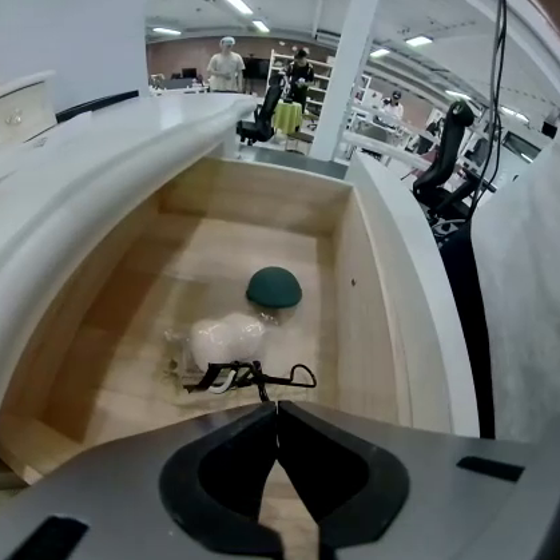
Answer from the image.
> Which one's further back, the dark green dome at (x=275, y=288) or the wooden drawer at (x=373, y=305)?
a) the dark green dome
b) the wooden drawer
a)
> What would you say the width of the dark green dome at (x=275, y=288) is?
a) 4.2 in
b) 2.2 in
b)
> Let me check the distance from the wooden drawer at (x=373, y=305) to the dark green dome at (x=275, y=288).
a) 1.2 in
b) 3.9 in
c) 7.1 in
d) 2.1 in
b)
